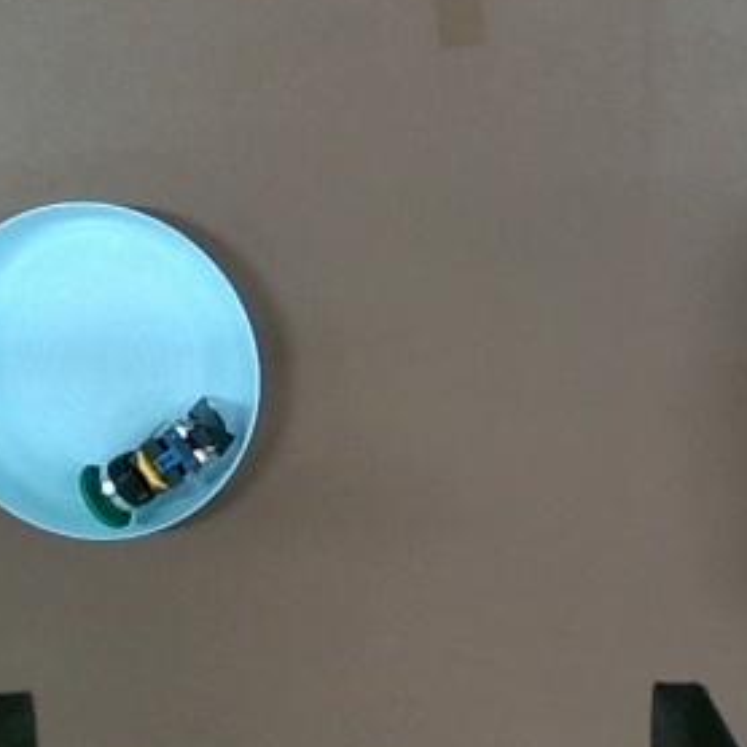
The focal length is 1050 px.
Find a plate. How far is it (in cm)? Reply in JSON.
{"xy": [44, 342], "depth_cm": 57.0}
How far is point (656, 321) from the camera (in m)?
0.545
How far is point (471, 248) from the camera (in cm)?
54.8
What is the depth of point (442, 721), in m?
0.586
